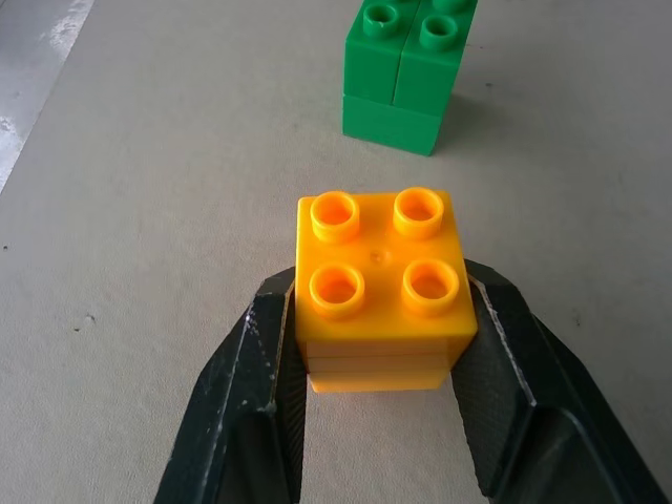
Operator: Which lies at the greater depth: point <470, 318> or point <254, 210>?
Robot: point <254, 210>
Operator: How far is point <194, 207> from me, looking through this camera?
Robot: 0.13 meters
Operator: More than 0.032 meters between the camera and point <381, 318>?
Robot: yes
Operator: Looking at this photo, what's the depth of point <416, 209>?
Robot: 0.09 meters
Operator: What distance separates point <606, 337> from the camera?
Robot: 0.10 meters
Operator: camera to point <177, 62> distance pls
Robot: 0.15 meters
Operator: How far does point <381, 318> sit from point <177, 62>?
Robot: 0.13 meters
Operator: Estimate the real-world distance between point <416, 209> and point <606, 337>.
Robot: 0.06 meters
